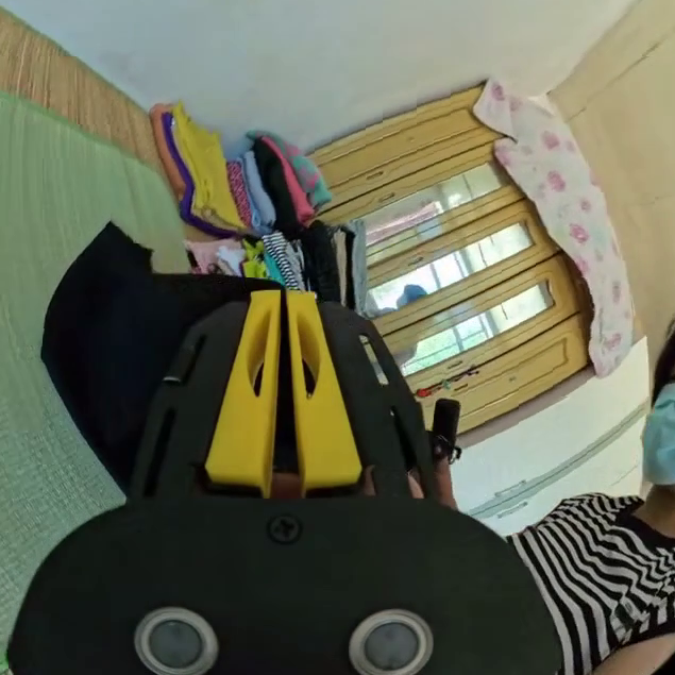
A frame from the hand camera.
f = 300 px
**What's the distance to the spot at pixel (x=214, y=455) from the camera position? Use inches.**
Around 2.5in.

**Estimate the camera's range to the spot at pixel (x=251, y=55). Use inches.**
Around 27.7in.

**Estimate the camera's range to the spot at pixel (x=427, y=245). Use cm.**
Around 170.5cm.

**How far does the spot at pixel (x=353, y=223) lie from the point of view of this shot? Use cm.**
Around 134.6cm.

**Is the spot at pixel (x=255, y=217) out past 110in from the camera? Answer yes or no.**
No.

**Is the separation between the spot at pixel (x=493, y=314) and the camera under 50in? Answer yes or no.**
No.

